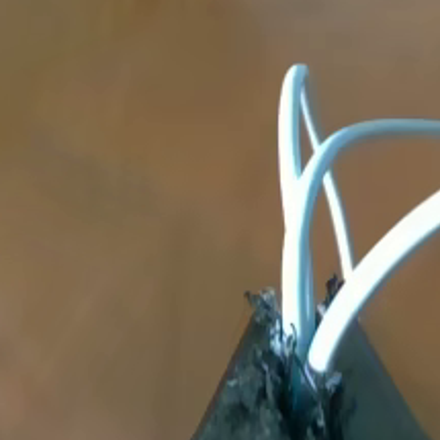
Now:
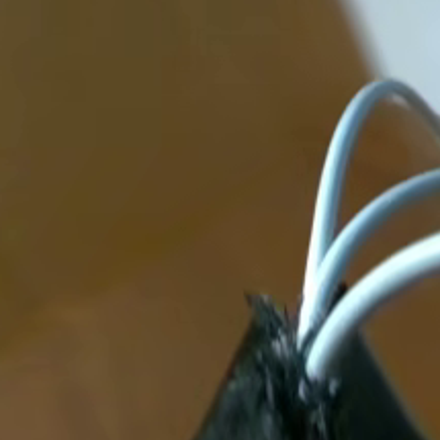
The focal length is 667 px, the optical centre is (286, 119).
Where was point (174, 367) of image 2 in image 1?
[25, 264]
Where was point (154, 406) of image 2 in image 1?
[11, 312]
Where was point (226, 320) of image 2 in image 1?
[70, 198]
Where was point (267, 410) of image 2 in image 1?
on the gripper
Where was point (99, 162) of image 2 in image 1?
out of view
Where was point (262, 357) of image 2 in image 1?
on the gripper
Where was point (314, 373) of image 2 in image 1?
on the gripper
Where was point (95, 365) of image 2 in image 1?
out of view
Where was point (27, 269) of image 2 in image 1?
out of view
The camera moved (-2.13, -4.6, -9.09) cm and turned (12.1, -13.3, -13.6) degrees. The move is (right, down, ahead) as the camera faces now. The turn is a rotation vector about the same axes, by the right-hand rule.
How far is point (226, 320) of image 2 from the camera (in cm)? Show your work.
In image 1: (70, 198)
Lens distortion: small
Corrected for the turn = (70, 198) rotated by (-12.1, 13.3, 13.6) degrees = (197, 303)
Disparity in x = 197 - 226 = -29 px
Pixels from centre = 197 - 286 = -89 px
Depth = (focal length * move right - pixels from centre * move ahead) / disparity = (667 * (-2.13) - (-89) * (-9.09)) / (-29) = (-1420.71 - 809.01) / (-29) = -2229.72 / (-29) = 76.9 cm
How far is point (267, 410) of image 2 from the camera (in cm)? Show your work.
In image 1: it moves with the camera, so can't triangulate
Depth ≈ 6.5 cm
